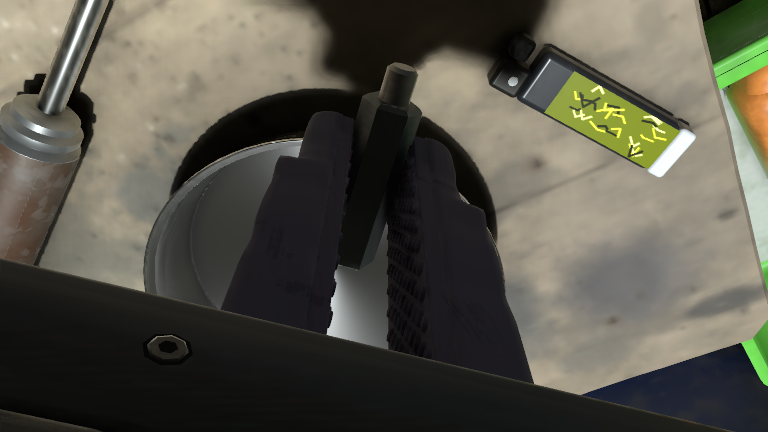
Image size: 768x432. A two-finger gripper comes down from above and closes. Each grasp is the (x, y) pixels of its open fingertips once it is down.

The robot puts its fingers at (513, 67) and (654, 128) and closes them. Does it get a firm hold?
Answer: No

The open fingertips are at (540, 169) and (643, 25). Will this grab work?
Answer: Yes

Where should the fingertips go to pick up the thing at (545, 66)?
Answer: [[556, 146], [627, 53]]

